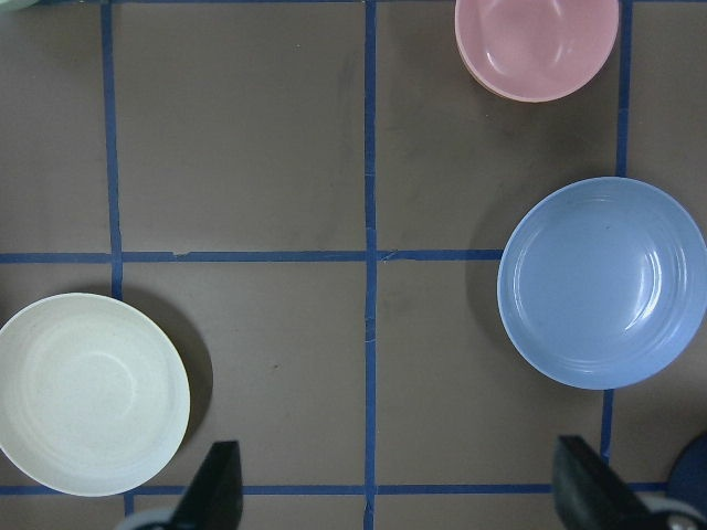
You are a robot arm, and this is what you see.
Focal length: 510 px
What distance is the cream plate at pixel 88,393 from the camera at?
0.509 metres
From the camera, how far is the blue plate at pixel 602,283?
0.498 metres
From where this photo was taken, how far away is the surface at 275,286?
0.502 metres
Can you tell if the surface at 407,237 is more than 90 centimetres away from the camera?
No
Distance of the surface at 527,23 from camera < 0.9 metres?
Yes
